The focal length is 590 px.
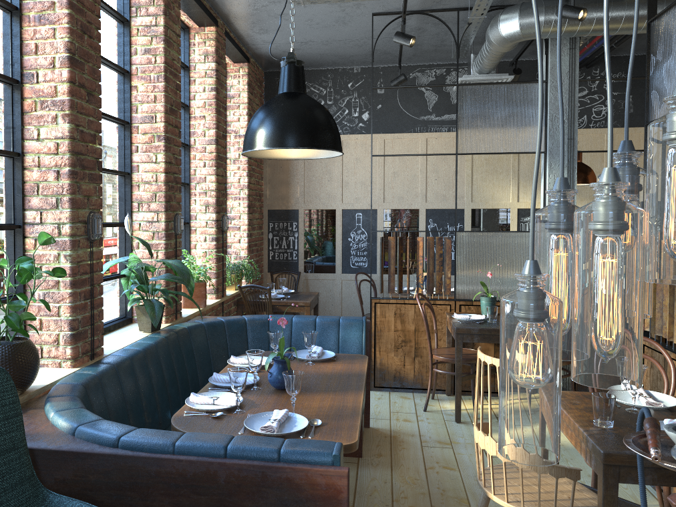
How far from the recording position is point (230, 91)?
6.24m

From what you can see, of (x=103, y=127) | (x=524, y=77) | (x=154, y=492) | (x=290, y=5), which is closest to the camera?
(x=154, y=492)

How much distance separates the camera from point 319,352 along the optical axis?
3743mm

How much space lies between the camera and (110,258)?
3.69 m

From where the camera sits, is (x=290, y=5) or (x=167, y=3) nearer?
(x=167, y=3)

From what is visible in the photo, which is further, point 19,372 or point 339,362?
point 339,362

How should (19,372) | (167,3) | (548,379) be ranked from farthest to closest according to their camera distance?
1. (167,3)
2. (19,372)
3. (548,379)

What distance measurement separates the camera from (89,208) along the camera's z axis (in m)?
2.84

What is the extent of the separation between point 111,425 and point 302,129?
5.08 ft

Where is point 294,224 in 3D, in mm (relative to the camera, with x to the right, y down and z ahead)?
(-523, -346, 7070)

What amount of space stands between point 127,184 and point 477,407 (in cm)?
266

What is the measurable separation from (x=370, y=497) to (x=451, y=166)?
4423mm

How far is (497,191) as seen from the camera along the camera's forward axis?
22.5 ft

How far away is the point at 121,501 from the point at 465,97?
4319 millimetres

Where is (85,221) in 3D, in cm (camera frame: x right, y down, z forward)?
(-124, -16, 280)

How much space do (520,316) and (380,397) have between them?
14.8 feet

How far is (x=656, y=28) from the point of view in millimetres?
3526

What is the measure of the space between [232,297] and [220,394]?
285 cm

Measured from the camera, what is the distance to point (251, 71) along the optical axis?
250 inches

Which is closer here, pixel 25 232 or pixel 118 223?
pixel 25 232

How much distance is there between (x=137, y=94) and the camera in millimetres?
3845

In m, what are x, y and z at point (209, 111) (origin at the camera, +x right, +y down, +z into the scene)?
(-1.13, -1.24, 5.04)

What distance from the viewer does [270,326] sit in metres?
4.23
